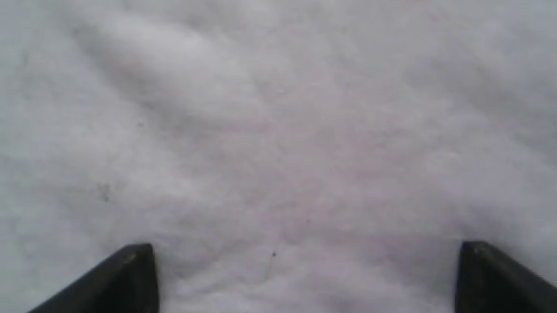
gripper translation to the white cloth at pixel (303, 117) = Left 0.2cm, up 4.0cm and forward 0.9cm.
